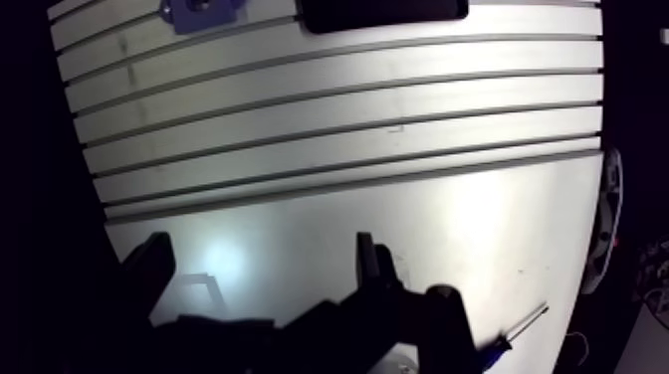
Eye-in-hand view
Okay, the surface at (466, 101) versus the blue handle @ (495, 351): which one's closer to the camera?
The surface at (466, 101).
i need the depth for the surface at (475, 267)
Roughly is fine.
0.56m.
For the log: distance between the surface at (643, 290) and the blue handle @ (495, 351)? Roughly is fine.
1.89m.
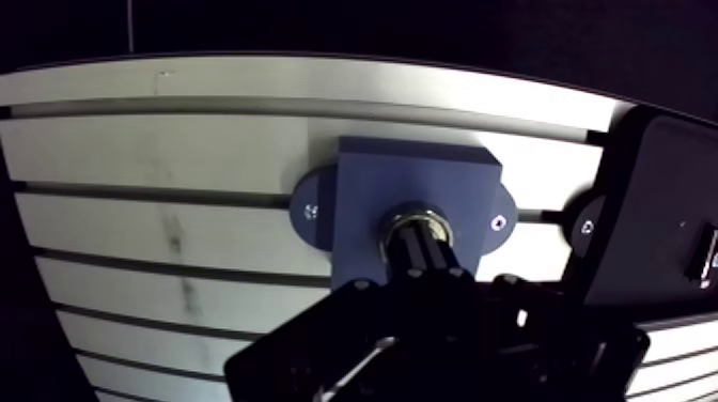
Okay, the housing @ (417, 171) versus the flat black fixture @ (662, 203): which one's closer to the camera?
The housing.
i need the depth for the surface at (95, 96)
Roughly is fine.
0.18m.
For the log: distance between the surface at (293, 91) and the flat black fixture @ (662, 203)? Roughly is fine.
0.24m.
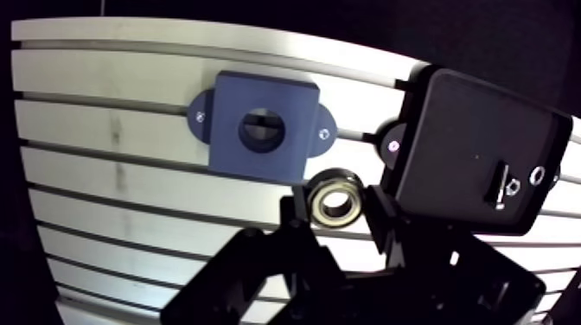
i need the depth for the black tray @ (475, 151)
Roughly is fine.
0.27m.
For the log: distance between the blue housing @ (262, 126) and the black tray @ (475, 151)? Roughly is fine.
0.20m.
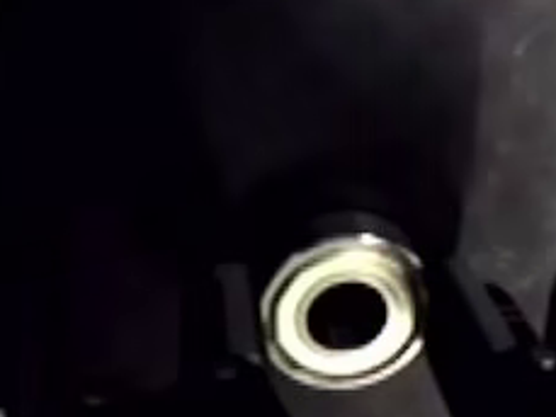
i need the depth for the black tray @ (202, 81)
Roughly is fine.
0.16m.
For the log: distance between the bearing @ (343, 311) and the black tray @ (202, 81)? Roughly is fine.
0.05m.
